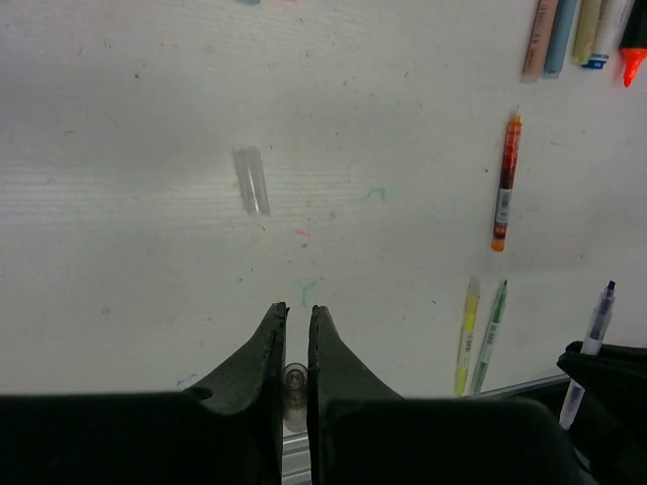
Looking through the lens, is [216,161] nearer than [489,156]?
Yes

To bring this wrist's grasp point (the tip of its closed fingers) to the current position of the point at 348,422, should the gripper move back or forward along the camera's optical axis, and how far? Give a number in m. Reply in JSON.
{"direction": "back", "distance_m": 0.111}

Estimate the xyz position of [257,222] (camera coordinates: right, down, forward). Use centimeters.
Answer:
(-4.8, -1.5, 26.2)

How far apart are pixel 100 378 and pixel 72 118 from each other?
171mm

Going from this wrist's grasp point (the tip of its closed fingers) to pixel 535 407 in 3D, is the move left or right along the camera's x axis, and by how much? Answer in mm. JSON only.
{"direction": "right", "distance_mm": 26}

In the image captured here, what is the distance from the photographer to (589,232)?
39.5 centimetres

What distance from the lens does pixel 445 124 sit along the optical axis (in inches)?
11.20

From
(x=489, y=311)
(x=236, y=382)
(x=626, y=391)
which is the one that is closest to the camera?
(x=236, y=382)

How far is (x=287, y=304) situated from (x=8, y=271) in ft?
0.564

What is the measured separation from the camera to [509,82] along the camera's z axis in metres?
0.289

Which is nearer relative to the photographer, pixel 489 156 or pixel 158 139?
pixel 158 139

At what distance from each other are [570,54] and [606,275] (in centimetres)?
25.8

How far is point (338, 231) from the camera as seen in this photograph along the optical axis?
0.944 feet

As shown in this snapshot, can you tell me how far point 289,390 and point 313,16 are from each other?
20.5cm

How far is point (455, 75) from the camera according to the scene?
10.70 inches

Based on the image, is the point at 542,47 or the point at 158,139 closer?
the point at 158,139

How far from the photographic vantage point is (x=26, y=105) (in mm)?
194

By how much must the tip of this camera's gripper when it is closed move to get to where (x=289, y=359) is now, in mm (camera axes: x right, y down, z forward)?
(-24, 68, 171)

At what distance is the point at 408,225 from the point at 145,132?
19.4cm

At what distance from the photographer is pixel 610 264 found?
0.429 m

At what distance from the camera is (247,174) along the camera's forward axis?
0.247 m

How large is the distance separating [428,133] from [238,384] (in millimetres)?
246

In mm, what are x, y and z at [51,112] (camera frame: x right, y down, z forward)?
(-142, -68, 199)

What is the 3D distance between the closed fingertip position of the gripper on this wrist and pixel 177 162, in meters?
0.136

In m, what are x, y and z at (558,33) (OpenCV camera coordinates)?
(0.165, -0.152, 0.280)

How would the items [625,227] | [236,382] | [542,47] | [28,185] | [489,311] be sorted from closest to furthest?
[236,382] → [28,185] → [542,47] → [489,311] → [625,227]

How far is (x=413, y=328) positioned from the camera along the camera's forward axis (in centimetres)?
35.7
